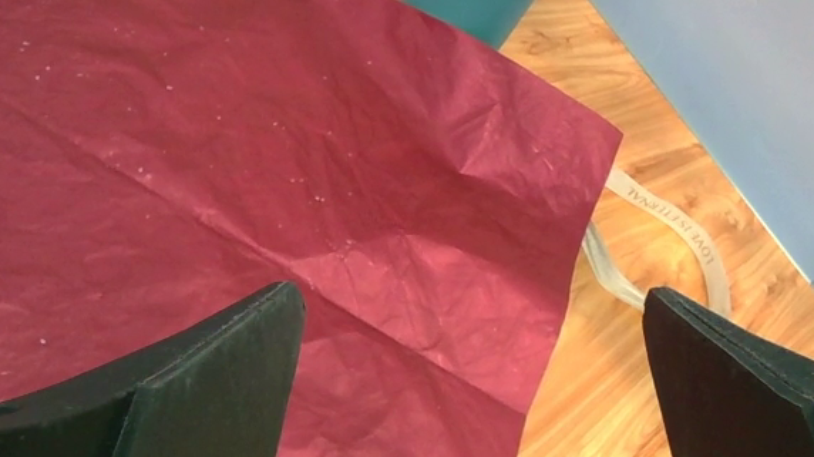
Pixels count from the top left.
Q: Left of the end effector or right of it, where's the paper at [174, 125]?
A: Left
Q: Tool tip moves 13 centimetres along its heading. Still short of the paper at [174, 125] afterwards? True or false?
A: True
